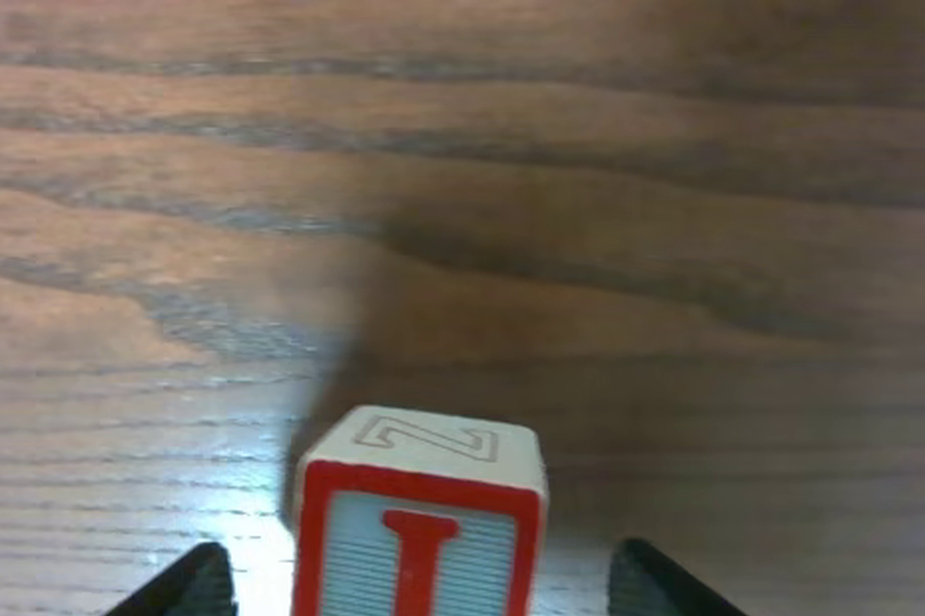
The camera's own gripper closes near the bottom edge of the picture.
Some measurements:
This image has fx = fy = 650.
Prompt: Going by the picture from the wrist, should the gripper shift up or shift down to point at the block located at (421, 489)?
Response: up

